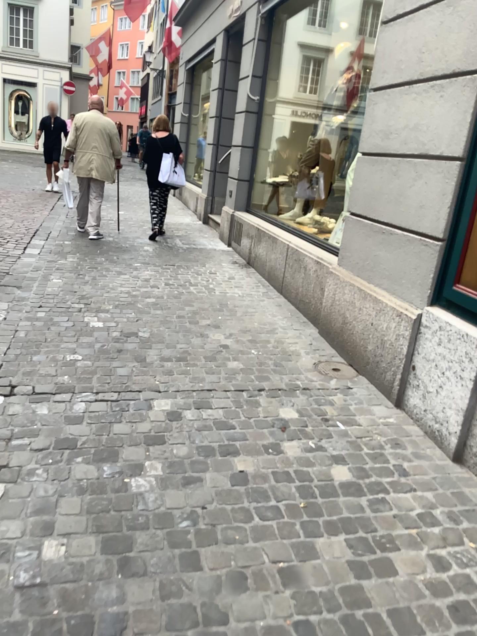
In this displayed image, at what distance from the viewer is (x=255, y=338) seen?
3842 millimetres

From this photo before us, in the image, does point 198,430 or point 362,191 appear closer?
point 198,430

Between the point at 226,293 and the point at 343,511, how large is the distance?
2.97m

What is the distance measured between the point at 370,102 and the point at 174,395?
7.49 ft

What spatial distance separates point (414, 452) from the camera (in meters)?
2.53

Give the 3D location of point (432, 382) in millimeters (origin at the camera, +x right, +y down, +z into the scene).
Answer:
(994, 366, 2691)

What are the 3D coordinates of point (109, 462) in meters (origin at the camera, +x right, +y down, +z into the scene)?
(-0.54, 0.64, 2.22)

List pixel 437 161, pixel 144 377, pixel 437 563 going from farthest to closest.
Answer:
1. pixel 144 377
2. pixel 437 161
3. pixel 437 563

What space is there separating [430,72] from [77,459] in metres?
2.65

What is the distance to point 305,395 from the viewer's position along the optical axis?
3.03 metres

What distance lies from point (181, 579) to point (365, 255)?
242 centimetres

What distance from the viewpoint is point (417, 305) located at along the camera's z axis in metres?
2.87

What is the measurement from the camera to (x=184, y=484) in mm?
2129

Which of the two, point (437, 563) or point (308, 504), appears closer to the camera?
point (437, 563)

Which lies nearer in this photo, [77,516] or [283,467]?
[77,516]

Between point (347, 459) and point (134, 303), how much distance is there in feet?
7.90

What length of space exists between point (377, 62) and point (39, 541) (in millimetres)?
3317

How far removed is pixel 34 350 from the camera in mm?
3215

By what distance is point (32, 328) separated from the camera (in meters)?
3.55

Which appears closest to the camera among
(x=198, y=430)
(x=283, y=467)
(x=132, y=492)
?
(x=132, y=492)

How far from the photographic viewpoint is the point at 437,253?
275cm

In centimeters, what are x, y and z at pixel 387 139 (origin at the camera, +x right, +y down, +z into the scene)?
(93, -107, 327)

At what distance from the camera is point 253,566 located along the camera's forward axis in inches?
69.0
